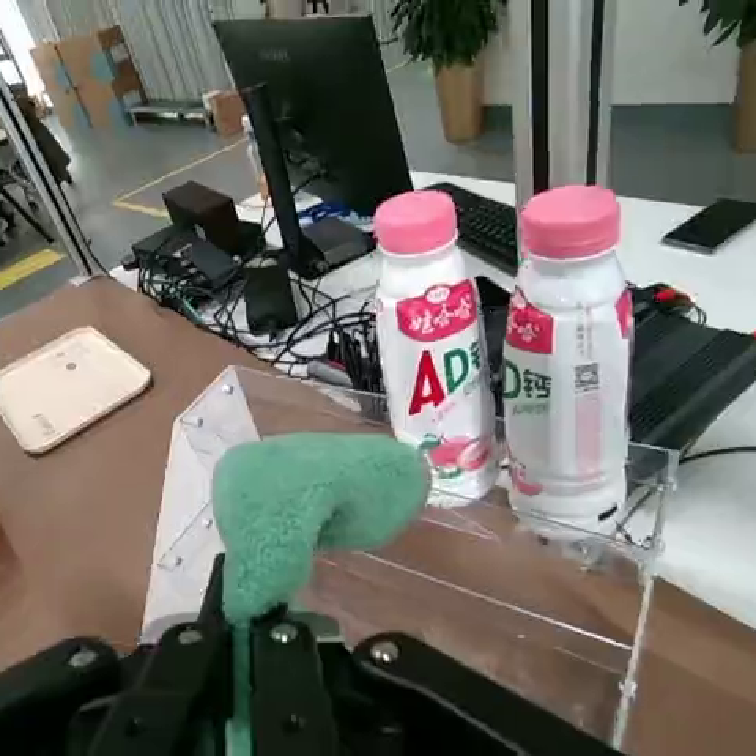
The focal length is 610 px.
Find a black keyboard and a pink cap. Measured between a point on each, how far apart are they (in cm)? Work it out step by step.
Black keyboard: at (485, 219), depth ≈ 112.5 cm
Pink cap: at (416, 221), depth ≈ 29.3 cm
Offset in the image plane ≈ 37.2 cm
Depth offset = 112.5 − 29.3 = 83.2 cm
Total distance = √(offset in the image plane² + depth offset²) = √(37.2² + 83.2²) = 91.1 cm
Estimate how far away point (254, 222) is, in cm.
129.7
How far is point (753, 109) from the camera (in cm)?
263.7
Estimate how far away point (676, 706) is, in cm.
44.3
